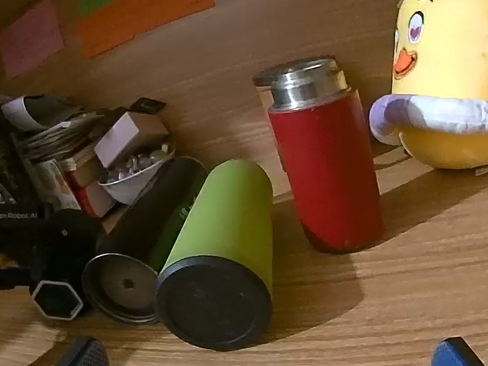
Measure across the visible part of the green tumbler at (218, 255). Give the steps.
True size ≈ 6.0 cm
Endpoints: (169, 255), (272, 255)
Apparent size = 272 − 169 = 103 px
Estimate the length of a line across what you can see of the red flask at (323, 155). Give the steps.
True size ≈ 6.0 cm
Endpoints: (284, 169), (369, 141)
Apparent size = √((369 − 284)² + (169 − 141)²) = 89 px
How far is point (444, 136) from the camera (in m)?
0.263
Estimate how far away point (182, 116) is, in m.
0.488
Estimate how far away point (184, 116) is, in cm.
48.7
